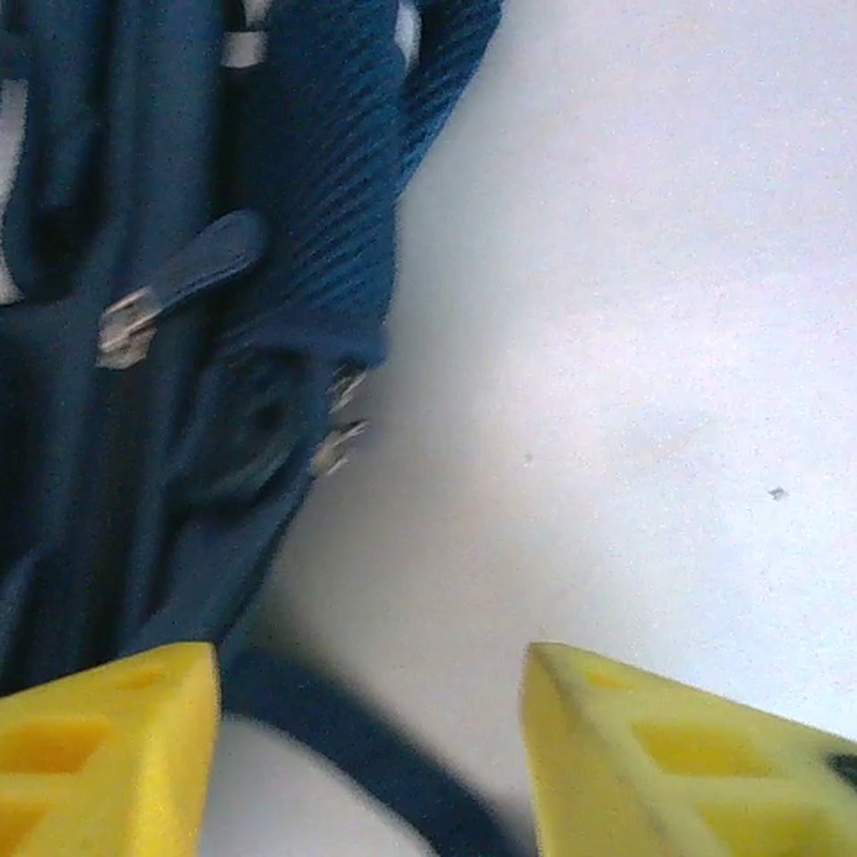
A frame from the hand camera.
Question: Does the right half of the photo contain more or less of the strap at (266, 688) than the left half?
[A] less
[B] more
Answer: A

Question: To blur out the metal zip slider at (227, 249) for privacy, which half of the image can stay sharp, right or left?
[A] right
[B] left
Answer: A

Question: In a NumPy image array indexed as img[row, col] with row 0 at the top, is the row index of the metal zip slider at (227, 249) larger than that of the strap at (266, 688)?
[A] yes
[B] no
Answer: B

Question: Would a gripper nudging the metal zip slider at (227, 249) straight to the image's vertical midline push it right or left?
[A] right
[B] left
Answer: A

